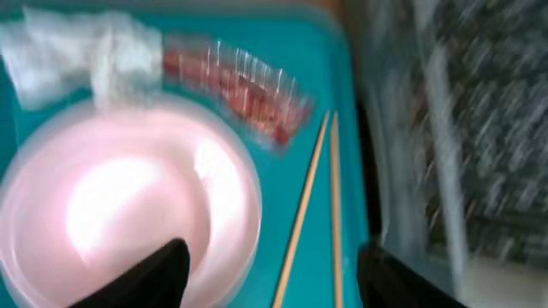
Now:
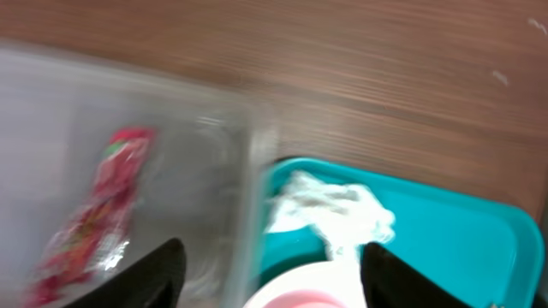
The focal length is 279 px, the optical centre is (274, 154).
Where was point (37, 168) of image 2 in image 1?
out of view
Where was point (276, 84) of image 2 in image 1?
out of view
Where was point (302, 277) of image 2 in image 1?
[93, 148]
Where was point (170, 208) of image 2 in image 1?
out of view
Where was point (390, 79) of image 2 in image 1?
out of view
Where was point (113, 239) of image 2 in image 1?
out of view
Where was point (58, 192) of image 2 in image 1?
out of view
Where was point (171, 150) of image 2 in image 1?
out of view
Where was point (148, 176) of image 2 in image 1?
out of view
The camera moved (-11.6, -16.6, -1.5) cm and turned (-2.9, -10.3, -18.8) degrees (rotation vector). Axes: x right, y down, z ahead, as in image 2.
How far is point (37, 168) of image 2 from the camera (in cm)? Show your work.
In image 1: out of view, so can't triangulate
Depth ~ 23.6 cm
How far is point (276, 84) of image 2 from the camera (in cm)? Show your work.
In image 1: out of view, so can't triangulate
Depth ~ 26.1 cm
